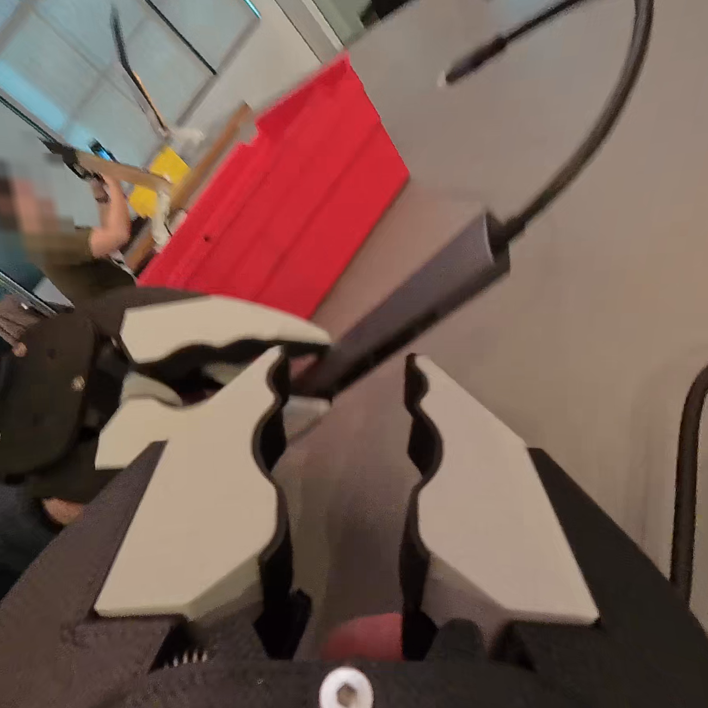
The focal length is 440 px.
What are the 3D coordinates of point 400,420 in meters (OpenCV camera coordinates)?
(0.025, 0.038, 0.240)

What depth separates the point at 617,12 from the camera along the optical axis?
12.95 inches

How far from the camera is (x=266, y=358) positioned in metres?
0.124

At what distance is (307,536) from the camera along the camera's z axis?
235 millimetres

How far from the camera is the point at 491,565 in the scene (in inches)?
2.61

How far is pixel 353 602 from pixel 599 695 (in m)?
0.161

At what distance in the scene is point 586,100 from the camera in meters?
0.293

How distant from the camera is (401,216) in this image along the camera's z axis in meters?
0.377

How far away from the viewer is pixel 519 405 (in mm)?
195

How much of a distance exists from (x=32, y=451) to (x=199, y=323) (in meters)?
0.084

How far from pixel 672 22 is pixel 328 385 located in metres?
0.304

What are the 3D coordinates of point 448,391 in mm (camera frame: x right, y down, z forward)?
(24, 10, 112)

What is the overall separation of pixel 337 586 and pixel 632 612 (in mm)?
168

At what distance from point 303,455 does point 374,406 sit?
6.0 cm

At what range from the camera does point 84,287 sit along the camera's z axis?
1923mm

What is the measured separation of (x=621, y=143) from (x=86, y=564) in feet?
0.971

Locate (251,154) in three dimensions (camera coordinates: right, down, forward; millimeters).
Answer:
(-118, -221, 520)

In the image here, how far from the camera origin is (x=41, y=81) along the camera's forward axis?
407.2 centimetres
